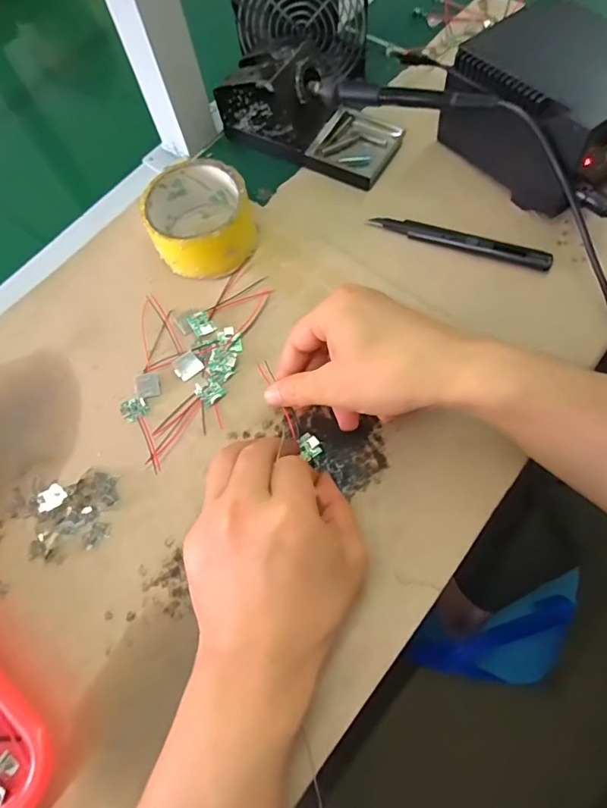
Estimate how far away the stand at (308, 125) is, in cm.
42.7
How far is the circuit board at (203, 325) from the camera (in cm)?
38.5
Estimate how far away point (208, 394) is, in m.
0.36
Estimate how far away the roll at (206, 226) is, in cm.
40.0
